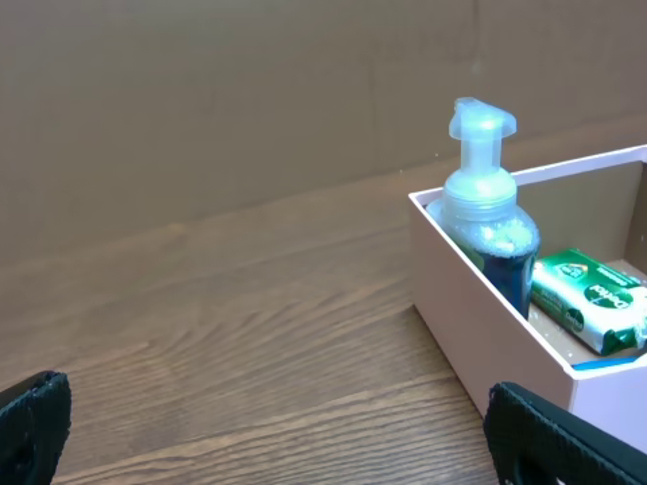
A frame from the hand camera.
**Is the bottle located at (x=488, y=227) left or right of the robot hand?**
right

**Quick check: fingertips to the bottle located at (x=488, y=227), along the approach axis, how far in centimetres?**
16.7 centimeters

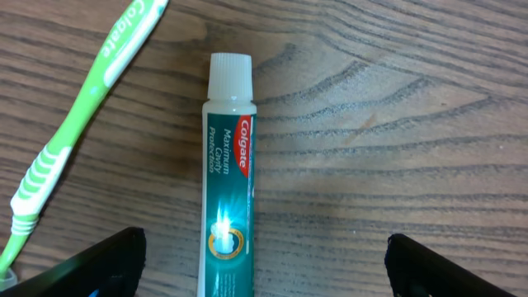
**Is the toothbrush located at (x=133, y=28) left or right of the robot hand?**
left

**Quick check: fingertips to the toothbrush located at (x=133, y=28), along the approach axis, how far in centimetres?**
5.2 centimeters

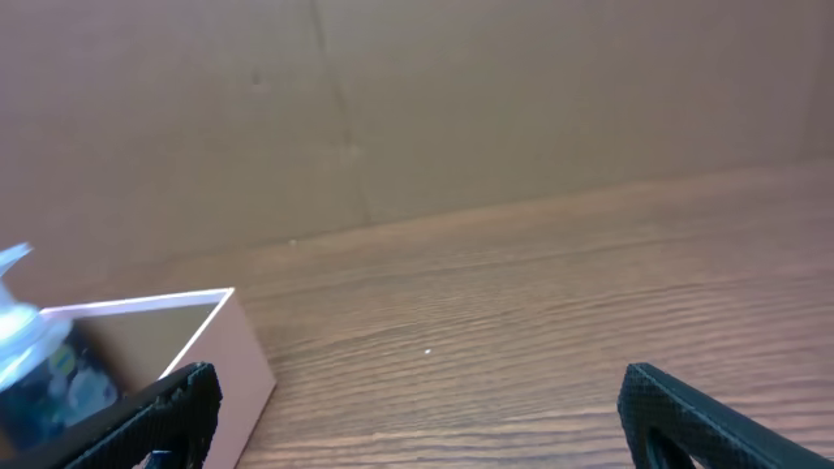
**Is the bottle located at (x=59, y=388) left or right of the robot hand?**
left

**Quick check: fingertips to the bottle located at (x=59, y=388), along the approach axis, how far in centimetres?**
16.3 centimeters

